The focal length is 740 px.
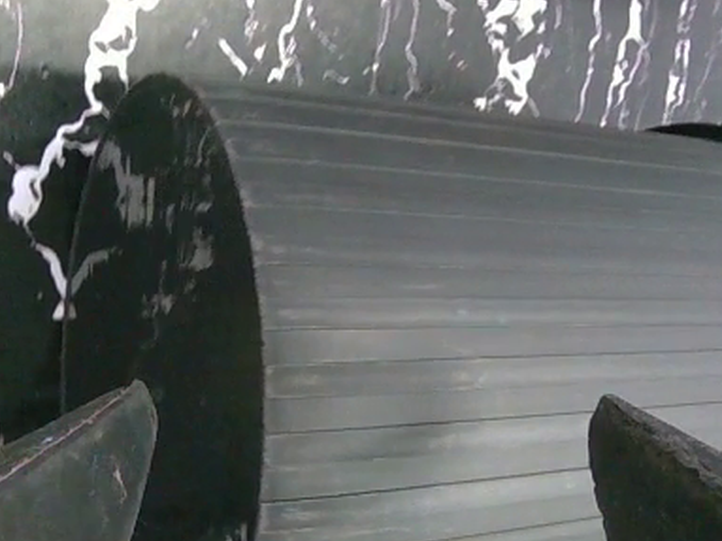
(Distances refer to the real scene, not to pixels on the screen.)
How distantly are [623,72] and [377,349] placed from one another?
354 millimetres

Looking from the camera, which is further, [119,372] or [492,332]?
[119,372]

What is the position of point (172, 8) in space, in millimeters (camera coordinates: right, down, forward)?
(-71, -98, 282)

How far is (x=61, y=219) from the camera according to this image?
11.20 inches

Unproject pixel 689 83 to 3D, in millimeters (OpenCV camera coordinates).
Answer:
(226, -129, 508)

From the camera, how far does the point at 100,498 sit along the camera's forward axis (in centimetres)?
12.0

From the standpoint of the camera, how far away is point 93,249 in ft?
0.885

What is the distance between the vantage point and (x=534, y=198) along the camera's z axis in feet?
0.720

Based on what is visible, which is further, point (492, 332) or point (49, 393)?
point (49, 393)

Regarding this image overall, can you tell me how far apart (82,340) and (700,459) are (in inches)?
9.36

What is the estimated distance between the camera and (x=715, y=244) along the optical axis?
245mm

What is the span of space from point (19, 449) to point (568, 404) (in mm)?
144

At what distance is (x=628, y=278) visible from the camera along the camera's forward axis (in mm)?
220

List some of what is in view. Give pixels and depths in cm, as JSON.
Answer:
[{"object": "container", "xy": [540, 332], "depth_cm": 19.9}]

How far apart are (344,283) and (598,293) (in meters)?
0.081

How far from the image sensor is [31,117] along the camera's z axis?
266mm

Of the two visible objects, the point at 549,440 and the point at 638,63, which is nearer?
the point at 549,440

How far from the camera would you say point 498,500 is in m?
0.191
